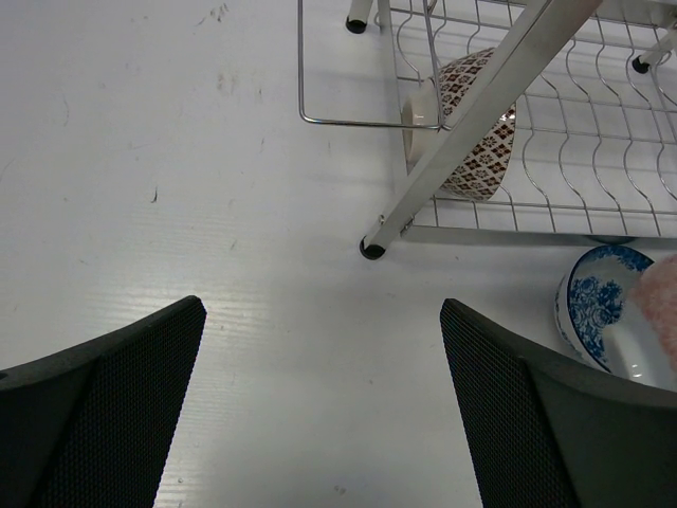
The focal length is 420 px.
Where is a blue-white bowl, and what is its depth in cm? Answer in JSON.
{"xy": [593, 290], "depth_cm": 38.9}
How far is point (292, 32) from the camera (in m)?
0.435
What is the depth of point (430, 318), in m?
0.367
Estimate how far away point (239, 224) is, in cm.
36.1
